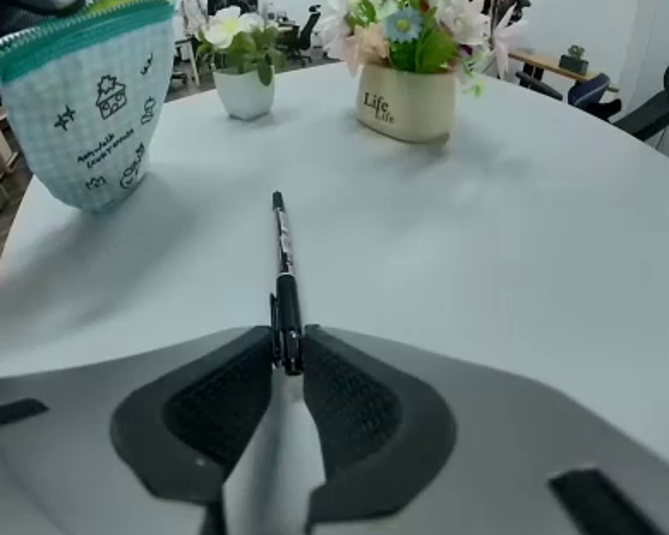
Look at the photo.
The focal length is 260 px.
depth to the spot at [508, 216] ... 201 millimetres
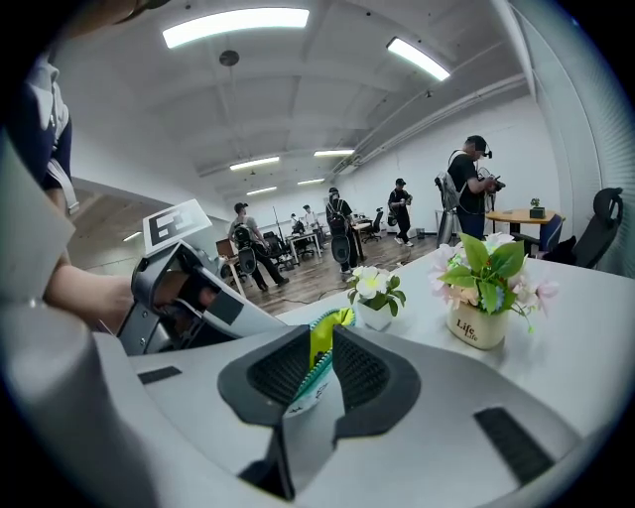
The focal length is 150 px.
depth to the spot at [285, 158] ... 4197 millimetres
